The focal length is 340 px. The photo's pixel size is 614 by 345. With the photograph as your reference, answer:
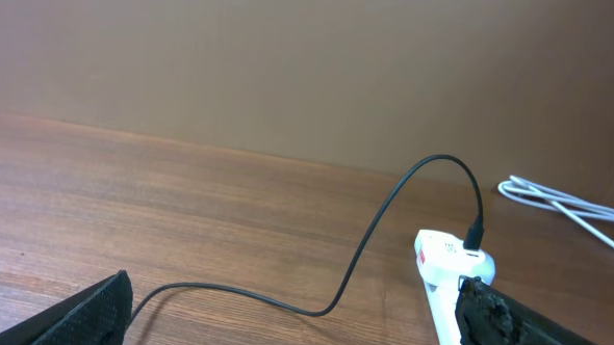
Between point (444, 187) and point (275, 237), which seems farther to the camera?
point (444, 187)

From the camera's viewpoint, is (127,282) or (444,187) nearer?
(127,282)

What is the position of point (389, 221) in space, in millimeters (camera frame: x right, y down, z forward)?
(116, 69, 479)

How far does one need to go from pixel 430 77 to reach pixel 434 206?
0.680 ft

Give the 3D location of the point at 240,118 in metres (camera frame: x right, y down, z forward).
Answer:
(-0.120, -0.097, 0.609)

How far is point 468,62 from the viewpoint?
534mm

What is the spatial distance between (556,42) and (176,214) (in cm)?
59.9

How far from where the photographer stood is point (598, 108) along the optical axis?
547mm

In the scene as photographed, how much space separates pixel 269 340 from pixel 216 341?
4.3cm

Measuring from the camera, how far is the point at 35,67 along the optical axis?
0.60m

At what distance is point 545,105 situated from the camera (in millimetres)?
552

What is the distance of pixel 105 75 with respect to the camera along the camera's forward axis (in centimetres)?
59.5

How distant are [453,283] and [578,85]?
1.394ft

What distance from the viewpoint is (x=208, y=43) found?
1.823 feet

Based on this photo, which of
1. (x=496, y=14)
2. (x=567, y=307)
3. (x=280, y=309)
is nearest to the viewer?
(x=280, y=309)

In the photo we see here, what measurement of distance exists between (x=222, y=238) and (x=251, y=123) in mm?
273

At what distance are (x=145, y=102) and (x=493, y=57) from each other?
0.60 metres

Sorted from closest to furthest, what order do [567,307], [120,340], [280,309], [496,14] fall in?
[120,340], [280,309], [567,307], [496,14]

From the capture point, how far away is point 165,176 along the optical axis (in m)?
0.51

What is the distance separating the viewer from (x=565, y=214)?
57.1cm

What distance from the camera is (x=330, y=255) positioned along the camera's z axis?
396mm

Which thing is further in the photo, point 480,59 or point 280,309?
point 480,59

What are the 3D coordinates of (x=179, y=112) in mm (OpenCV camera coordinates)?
(-236, -111, 614)
